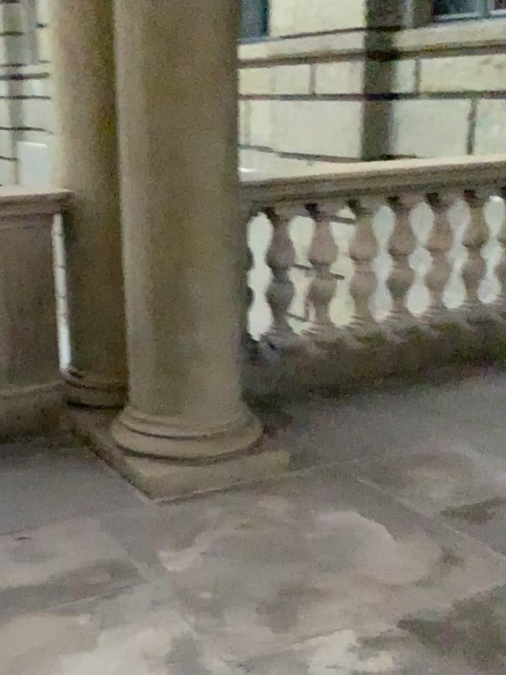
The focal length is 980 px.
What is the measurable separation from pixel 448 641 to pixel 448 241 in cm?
283

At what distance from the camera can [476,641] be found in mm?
2515

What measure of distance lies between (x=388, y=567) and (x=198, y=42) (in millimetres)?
1739

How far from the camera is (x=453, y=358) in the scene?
500cm

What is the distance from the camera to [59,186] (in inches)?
154

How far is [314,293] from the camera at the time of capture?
4.68 metres

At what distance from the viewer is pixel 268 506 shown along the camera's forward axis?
3311 millimetres

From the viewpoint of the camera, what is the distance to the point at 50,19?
3.76 metres

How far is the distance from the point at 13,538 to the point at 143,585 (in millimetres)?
528

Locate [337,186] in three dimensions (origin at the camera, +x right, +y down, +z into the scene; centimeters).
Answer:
(38, -68, 454)

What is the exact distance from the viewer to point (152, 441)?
3.46 meters

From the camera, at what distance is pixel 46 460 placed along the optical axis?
12.1 feet

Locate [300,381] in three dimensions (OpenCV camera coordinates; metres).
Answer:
(0.22, 0.20, 4.57)

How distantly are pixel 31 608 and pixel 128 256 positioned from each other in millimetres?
1271

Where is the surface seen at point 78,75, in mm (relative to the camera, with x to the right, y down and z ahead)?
(-661, -987, 3746)

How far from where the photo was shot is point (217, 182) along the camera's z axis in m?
3.35
